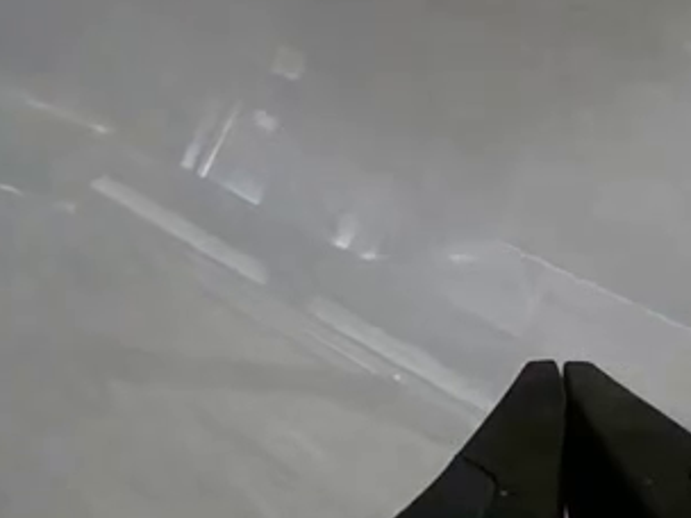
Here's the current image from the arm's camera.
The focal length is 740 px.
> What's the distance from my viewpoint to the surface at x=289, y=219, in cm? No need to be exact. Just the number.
32
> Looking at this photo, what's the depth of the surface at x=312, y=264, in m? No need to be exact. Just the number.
0.31
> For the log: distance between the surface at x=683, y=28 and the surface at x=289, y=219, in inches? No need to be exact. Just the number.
7
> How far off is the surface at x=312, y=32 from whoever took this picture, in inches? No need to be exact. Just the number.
13
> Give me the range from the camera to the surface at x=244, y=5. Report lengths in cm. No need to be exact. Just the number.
36
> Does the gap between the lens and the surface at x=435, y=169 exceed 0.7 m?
nope
